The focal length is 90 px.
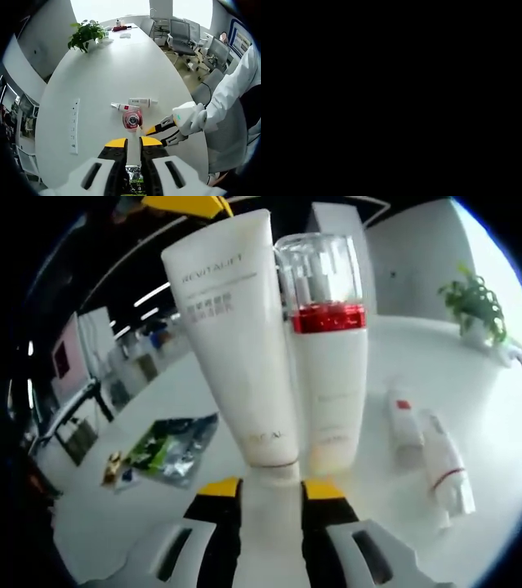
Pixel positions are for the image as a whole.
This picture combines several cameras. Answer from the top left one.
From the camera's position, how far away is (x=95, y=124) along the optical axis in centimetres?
33.5

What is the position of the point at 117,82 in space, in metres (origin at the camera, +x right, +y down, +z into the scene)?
(-0.075, -0.081, 0.436)

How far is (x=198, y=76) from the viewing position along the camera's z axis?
133.7 cm

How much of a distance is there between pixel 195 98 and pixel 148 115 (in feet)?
0.82

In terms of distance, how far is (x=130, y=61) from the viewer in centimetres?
51.2

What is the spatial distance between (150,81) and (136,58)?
216 millimetres

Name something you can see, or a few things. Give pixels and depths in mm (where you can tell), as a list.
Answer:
- white table (101, 77): 470 mm
- green packet (134, 180)

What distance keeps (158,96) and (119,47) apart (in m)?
0.55

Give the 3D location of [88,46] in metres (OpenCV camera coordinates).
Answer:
(-0.408, -0.489, 0.635)

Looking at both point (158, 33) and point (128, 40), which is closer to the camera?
point (128, 40)

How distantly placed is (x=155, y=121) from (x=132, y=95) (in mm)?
147

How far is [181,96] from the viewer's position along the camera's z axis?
355 mm

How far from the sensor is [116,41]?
0.73 meters

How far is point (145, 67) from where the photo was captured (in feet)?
1.54

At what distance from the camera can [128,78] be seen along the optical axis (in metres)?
0.44

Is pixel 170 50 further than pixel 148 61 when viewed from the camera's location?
Yes

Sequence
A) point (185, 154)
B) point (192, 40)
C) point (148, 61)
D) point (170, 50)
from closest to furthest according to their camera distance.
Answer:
point (185, 154), point (148, 61), point (192, 40), point (170, 50)

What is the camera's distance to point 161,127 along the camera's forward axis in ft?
0.80
